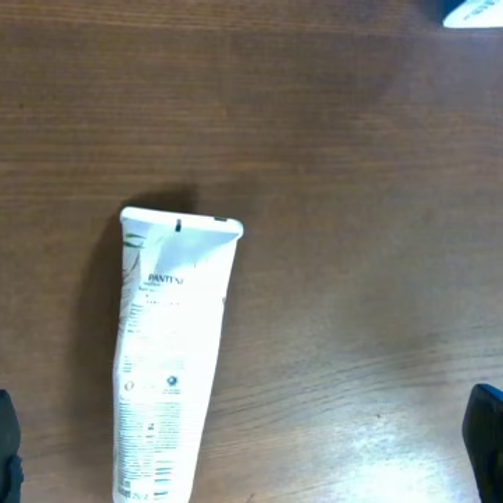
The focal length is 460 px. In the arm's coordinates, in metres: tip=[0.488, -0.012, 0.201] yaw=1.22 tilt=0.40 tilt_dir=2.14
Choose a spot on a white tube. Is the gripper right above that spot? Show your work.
White tube: at (179, 245)
Where the gripper would land: (166, 269)
Error right in the picture ≈ 0.008 m
Error up in the picture ≈ 0.014 m
Picture right, in the arm's axes = (cos(yaw), sin(yaw)) = (cos(1.22), sin(1.22)) = (0.344, 0.939)
Picture up, in the arm's axes = (-sin(yaw), cos(yaw)) = (-0.939, 0.344)
Move = error right * picture right + error up * picture up = 0.008 * (0.344, 0.939) + 0.014 * (-0.939, 0.344) = (-0.010, 0.012) m
New position = tip + move = (0.488, -0.012) + (-0.010, 0.012) = (0.478, 0.000) m
Distance to move = sqrt((-0.010)^2 + 0.012^2) = 0.016 m
Lined up (within 0.02 m)? 0.016 < 0.02, so yes
